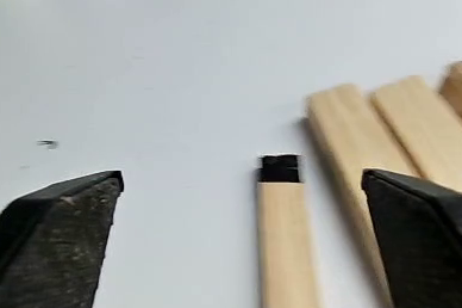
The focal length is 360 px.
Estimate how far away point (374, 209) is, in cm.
9.1
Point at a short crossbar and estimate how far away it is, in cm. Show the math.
Position in the image: (293, 288)
Opposite edges: (261, 288), (318, 284)
Size in pixels = √((318 - 261)² + (288 - 284)²) = 57 px
Physical size ≈ 2.6 cm
Distance from the camera = focal length · physical size / size in pixels = 360 · 2.6 / 57 = 16.4 cm
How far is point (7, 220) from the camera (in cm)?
6.6
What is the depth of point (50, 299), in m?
0.065
